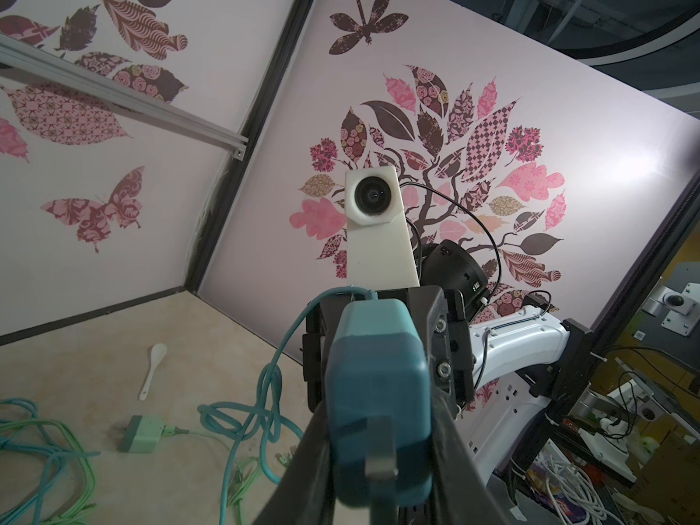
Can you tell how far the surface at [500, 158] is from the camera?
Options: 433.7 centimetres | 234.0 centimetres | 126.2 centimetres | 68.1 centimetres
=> 68.1 centimetres
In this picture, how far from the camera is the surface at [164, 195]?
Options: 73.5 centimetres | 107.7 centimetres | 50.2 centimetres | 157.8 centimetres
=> 73.5 centimetres
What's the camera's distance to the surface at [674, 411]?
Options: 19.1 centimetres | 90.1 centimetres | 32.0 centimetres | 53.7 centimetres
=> 53.7 centimetres
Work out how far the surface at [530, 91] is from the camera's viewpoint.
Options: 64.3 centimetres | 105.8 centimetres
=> 64.3 centimetres
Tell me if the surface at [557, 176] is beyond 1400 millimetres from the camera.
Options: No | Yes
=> No
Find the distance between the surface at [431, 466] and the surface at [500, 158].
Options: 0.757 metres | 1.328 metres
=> 0.757 metres
